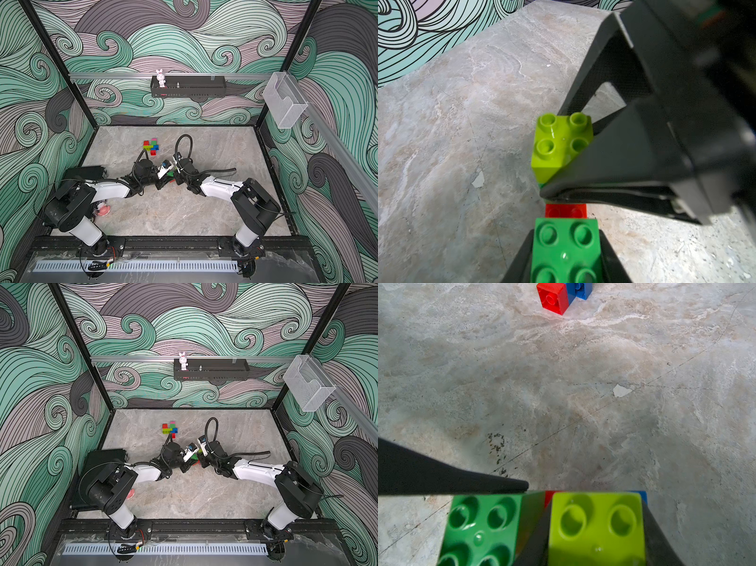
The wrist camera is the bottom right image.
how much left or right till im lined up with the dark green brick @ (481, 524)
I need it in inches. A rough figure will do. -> Around 2 in left.
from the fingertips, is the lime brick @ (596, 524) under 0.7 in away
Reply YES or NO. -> NO
